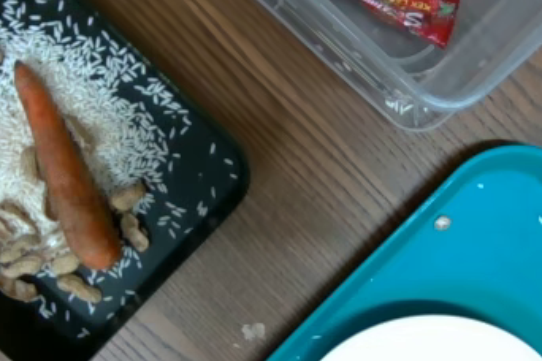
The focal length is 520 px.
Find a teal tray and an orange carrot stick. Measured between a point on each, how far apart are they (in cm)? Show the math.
Teal tray: pixel (541, 266), depth ~ 31.8 cm
Orange carrot stick: pixel (80, 206), depth ~ 29.9 cm
Difference in the image plane ~ 28.1 cm
Depth difference = 31.8 - 29.9 = 1.9 cm
Distance = sqrt(difference in the image plane**2 + depth difference**2) = sqrt(28.1**2 + 1.9**2) = 28.2 cm
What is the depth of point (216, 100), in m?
0.312
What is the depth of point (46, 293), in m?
0.336
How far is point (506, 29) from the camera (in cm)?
29.4
